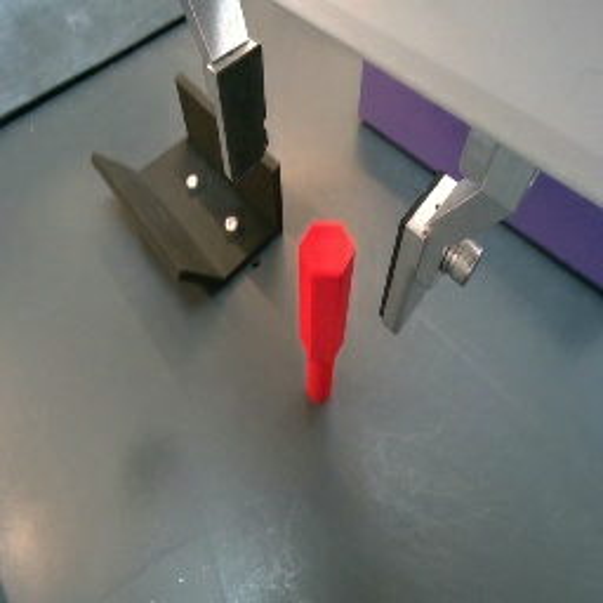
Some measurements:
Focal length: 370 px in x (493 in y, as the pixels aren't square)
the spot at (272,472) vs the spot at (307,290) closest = the spot at (307,290)
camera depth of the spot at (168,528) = 196mm
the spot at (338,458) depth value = 210mm
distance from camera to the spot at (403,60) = 76mm
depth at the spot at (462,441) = 211mm
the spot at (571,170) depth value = 62mm
